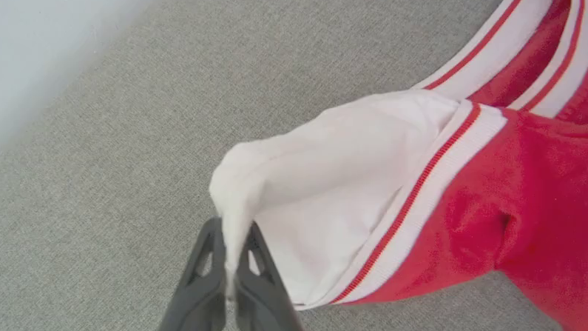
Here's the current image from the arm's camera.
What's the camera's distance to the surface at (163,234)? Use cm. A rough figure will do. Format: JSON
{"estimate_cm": 21}

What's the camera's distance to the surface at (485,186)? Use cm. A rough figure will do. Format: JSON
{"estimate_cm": 16}

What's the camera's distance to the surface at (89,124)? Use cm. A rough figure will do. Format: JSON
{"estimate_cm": 26}

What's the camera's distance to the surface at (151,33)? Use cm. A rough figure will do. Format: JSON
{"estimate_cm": 29}

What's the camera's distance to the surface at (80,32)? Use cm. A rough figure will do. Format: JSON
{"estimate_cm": 32}

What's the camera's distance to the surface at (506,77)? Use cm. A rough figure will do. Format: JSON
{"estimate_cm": 21}

